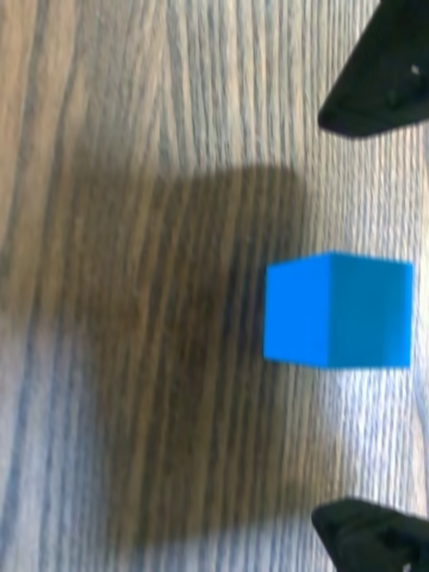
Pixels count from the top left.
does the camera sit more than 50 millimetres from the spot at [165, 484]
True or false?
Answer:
true
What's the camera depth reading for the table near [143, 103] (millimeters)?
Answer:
It's 100 millimetres away.
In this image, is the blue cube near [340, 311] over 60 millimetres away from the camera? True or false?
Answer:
true
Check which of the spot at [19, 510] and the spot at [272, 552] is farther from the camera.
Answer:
The spot at [272, 552].
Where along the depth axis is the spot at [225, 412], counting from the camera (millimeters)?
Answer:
Roughly 100 millimetres.
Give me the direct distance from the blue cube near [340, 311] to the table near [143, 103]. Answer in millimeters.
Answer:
It's about 69 millimetres.
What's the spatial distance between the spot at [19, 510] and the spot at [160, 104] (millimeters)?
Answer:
About 100 millimetres, straight-line.
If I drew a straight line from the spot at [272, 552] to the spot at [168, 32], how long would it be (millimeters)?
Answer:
Somewhere around 140 millimetres.
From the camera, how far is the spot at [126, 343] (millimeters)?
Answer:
92 millimetres, roughly.
